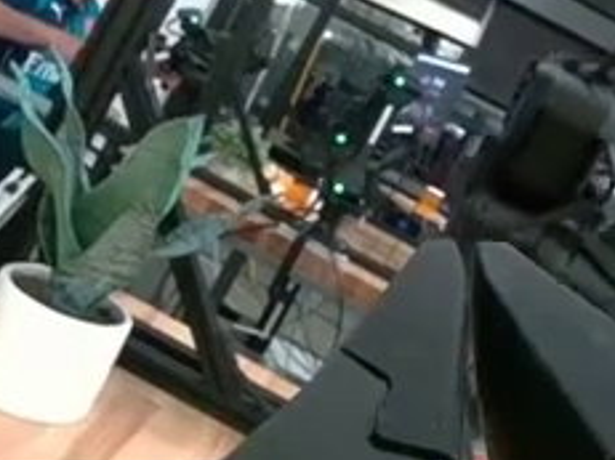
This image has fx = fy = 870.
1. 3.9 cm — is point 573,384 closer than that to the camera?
No
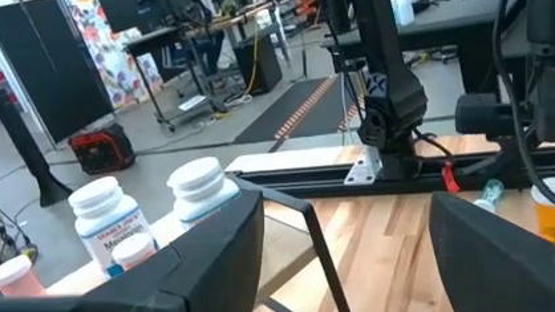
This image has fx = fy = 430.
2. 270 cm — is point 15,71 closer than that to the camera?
No
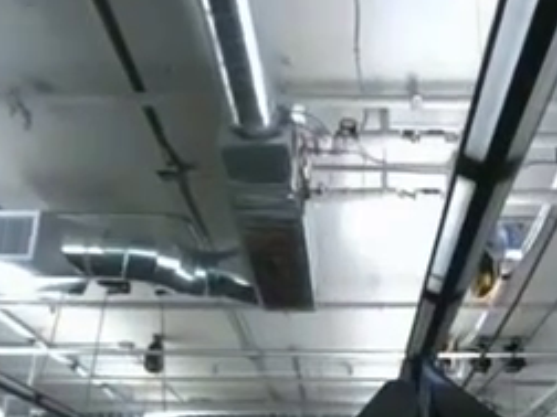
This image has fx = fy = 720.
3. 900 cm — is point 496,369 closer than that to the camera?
Yes
